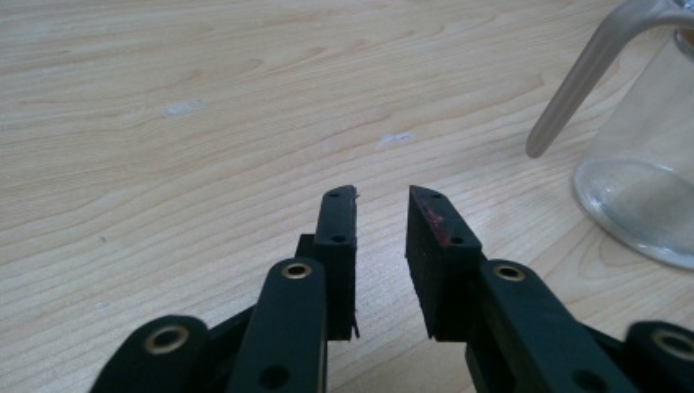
Query: Where in the image can you see a jar?
Result: (647,172)
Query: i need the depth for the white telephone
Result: not in the image
